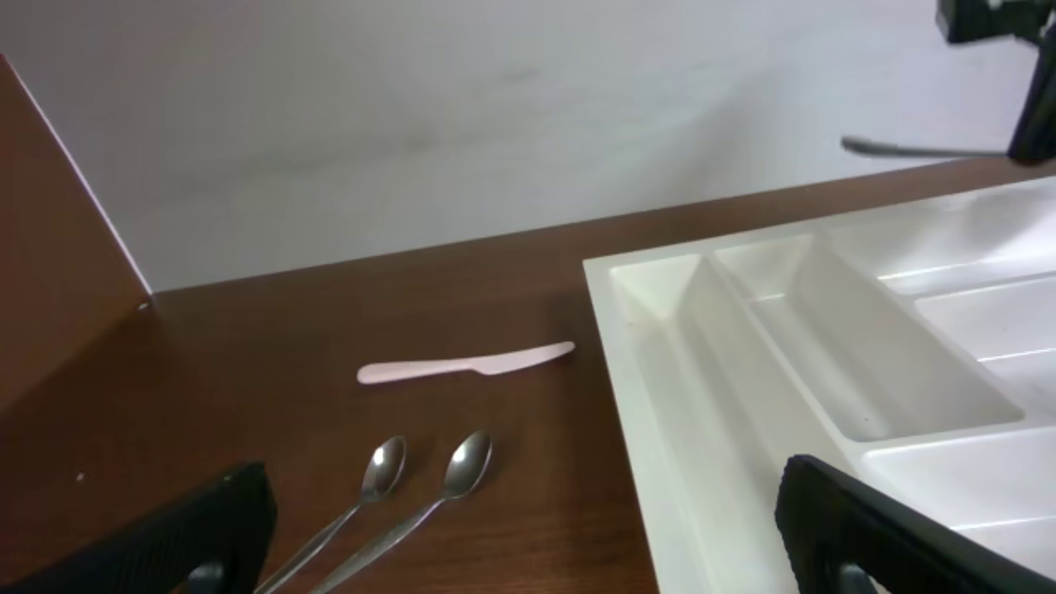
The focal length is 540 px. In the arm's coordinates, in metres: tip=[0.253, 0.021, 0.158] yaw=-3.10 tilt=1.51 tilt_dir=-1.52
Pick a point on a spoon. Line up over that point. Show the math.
Spoon: at (386, 461)
Where the gripper would land: below the picture
Gap right in the picture ≈ -0.119 m
Gap up in the picture ≈ 0.171 m
Picture right, in the arm's axes = (cos(yaw), sin(yaw)) = (cos(-3.10), sin(-3.10)) = (-0.999, -0.042)
Picture up, in the arm's axes = (-sin(yaw), cos(yaw)) = (0.042, -0.999)
Move = gap right * picture right + gap up * picture up = -0.119 * (-0.999, -0.042) + 0.171 * (0.042, -0.999) = (0.126, -0.166) m
Goal = tip + move = (0.253, 0.021) + (0.126, -0.166) = (0.379, -0.145) m
Length of the move = sqrt(0.126^2 + (-0.166)^2) = 0.208 m
Lined up before the move (within 0.02 m)? 0.208 >= 0.02, so no
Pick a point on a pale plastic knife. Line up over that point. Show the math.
Pale plastic knife: at (380, 372)
Where the gripper would land: below the picture
Gap right in the picture ≈ -0.154 m
Gap up in the picture ≈ 0.280 m
Picture right, in the arm's axes = (cos(yaw), sin(yaw)) = (cos(-3.10), sin(-3.10)) = (-0.999, -0.042)
Picture up, in the arm's axes = (-sin(yaw), cos(yaw)) = (0.042, -0.999)
Move = gap right * picture right + gap up * picture up = -0.154 * (-0.999, -0.042) + 0.280 * (0.042, -0.999) = (0.166, -0.273) m
Goal = tip + move = (0.253, 0.021) + (0.166, -0.273) = (0.419, -0.252) m
Length of the move = sqrt(0.166^2 + (-0.273)^2) = 0.320 m
Lined up before the move (within 0.02 m)? 0.320 >= 0.02, so no
